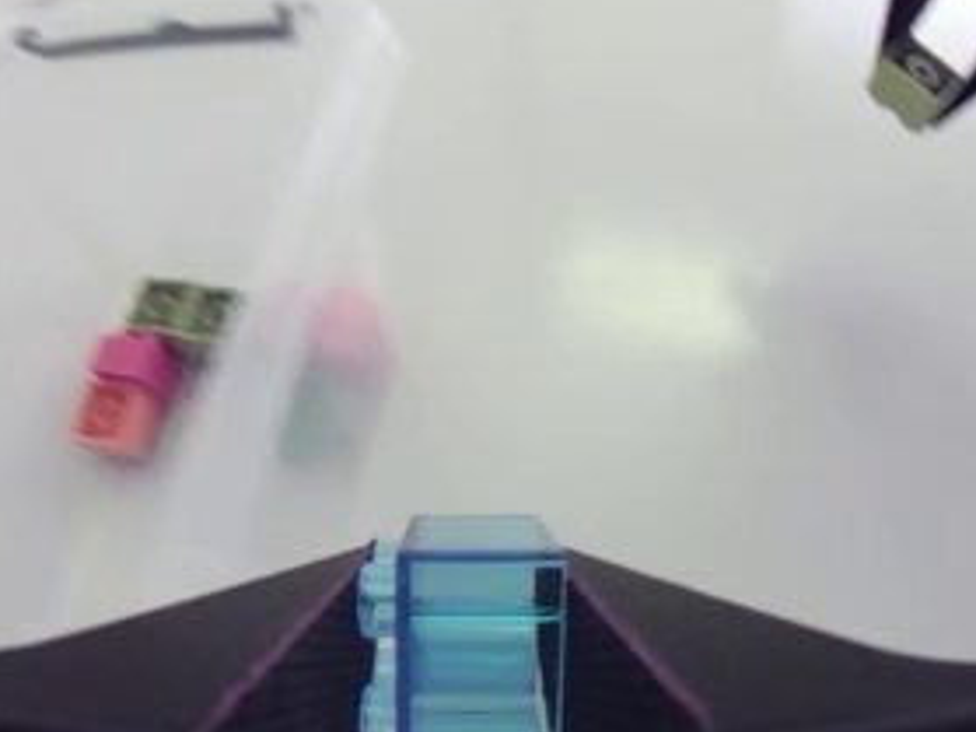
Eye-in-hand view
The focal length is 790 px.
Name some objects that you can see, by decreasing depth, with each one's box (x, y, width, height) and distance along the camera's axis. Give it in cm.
- dark green toy brick: [126, 280, 115, 84], 35.3 cm
- pink toy brick: [70, 329, 112, 133], 33.6 cm

